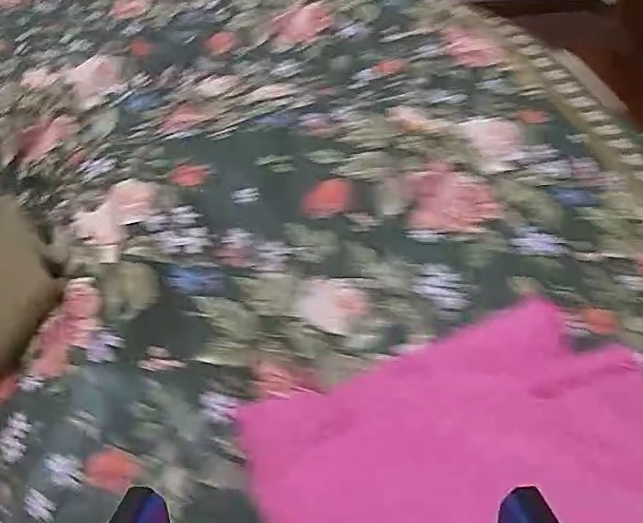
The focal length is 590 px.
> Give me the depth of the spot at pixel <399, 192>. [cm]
35.9 centimeters
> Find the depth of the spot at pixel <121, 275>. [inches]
11.6 inches
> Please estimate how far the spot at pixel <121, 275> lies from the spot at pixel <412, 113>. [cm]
22.7 centimeters
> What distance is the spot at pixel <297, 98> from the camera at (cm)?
42.8 centimeters
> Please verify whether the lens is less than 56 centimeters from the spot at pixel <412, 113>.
Yes
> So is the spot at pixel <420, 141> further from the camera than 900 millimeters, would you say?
No
